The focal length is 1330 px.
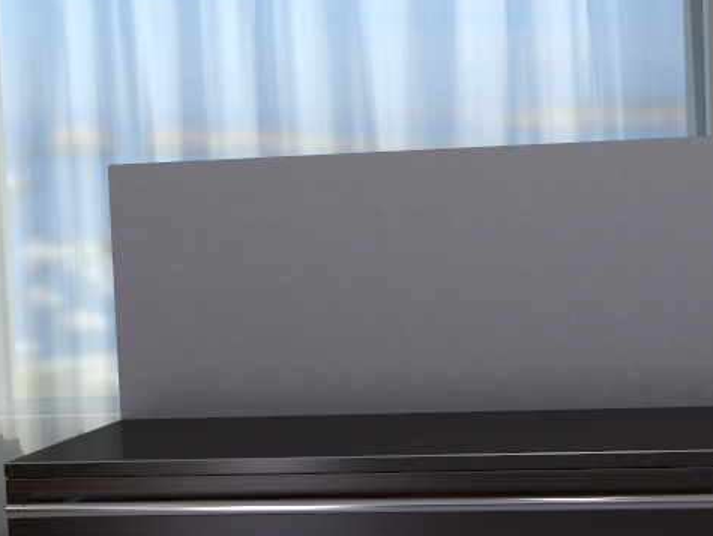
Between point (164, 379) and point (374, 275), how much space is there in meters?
0.42

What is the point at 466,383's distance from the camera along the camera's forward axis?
7.38ft

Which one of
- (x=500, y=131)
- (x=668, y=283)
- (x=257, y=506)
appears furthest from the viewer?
(x=500, y=131)

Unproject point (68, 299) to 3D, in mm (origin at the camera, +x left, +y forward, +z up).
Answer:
(1176, 5507, -131)

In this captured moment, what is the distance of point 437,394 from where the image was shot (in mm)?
2259

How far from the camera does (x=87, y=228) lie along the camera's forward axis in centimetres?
547

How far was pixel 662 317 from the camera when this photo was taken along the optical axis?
219 cm

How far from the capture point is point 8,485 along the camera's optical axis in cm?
189

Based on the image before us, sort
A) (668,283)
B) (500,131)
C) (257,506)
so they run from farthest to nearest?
(500,131) > (668,283) > (257,506)

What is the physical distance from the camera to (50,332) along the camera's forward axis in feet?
18.1

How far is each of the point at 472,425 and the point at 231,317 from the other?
1.63 ft

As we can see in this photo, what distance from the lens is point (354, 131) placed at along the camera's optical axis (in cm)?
527

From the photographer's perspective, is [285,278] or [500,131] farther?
[500,131]

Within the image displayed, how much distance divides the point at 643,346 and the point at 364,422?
0.48m

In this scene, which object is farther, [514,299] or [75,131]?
[75,131]

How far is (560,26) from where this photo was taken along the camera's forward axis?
511cm

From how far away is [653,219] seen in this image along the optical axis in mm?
2190

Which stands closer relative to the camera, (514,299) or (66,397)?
(514,299)

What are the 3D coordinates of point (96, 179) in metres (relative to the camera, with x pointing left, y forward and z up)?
(1.04, 5.41, 0.35)

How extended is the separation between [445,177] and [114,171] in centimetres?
58

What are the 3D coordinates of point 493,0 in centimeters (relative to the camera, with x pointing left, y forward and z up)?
(-53, 513, 102)

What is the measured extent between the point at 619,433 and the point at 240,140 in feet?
11.8

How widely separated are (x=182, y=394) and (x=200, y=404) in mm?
37
